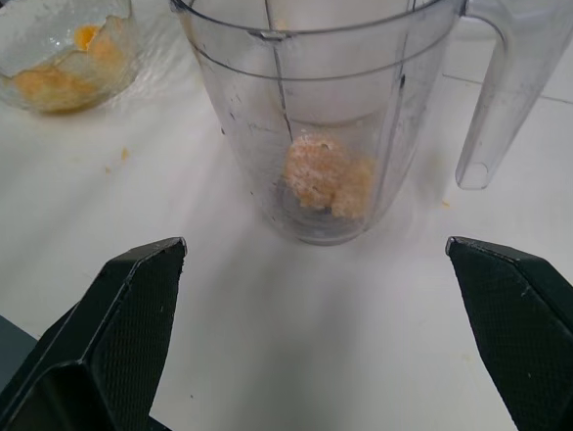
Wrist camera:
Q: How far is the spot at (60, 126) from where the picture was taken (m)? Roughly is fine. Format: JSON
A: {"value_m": 0.40}
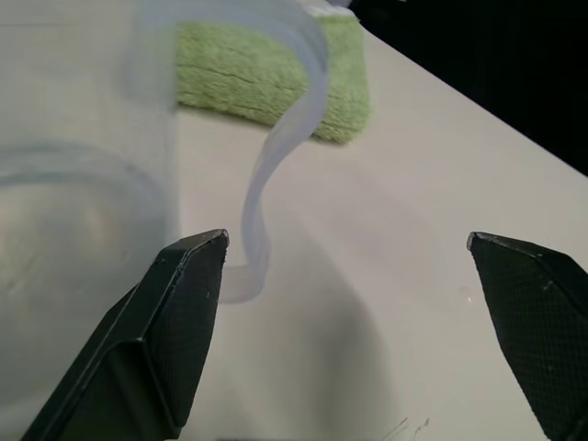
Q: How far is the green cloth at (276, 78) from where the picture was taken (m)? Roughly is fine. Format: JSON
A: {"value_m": 0.20}
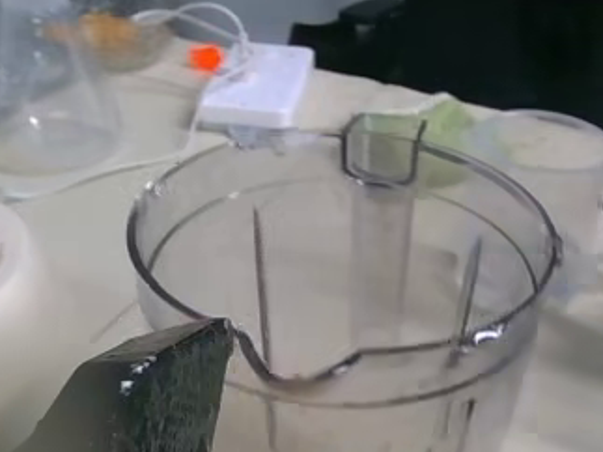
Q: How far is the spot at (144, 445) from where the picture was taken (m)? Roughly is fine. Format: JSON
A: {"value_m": 0.07}
